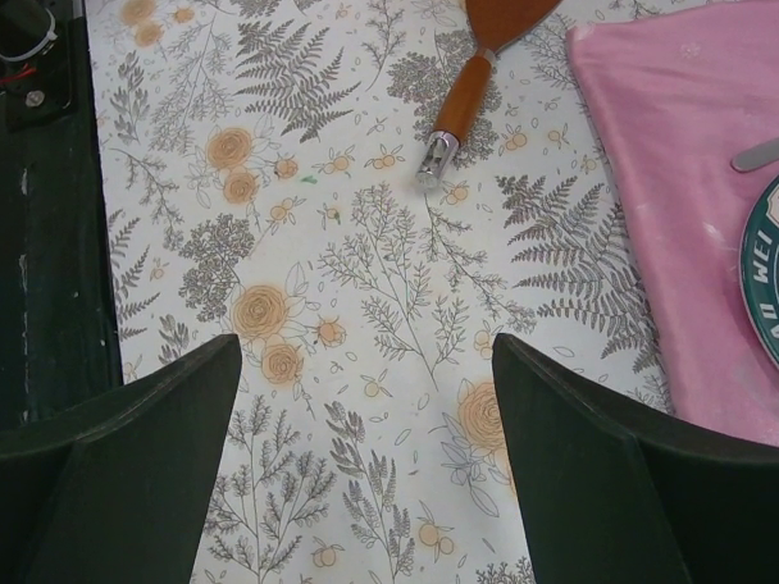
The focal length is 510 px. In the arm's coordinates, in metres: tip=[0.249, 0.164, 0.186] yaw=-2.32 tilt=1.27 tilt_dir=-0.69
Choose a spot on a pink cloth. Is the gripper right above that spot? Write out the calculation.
Pink cloth: at (680, 87)
Going straight down, the gripper lands at: (416, 421)
Gap right in the image ≈ 0.191 m
Gap up in the image ≈ 0.219 m
Image right, in the arm's axes = (cos(yaw), sin(yaw)) = (cos(-2.32), sin(-2.32)) = (-0.681, -0.732)
Image up, in the arm's axes = (-sin(yaw), cos(yaw)) = (0.732, -0.681)
Move = gap right × image right + gap up × image up = 0.191 × (-0.681, -0.732) + 0.219 × (0.732, -0.681) = (0.030, -0.289) m
New position = tip + move = (0.249, 0.164) + (0.030, -0.289) = (0.279, -0.125) m
Length of the move = √(0.030² + (-0.289)²) = 0.291 m
Lined up (within 0.02 m)? 0.291 ≥ 0.02, so no
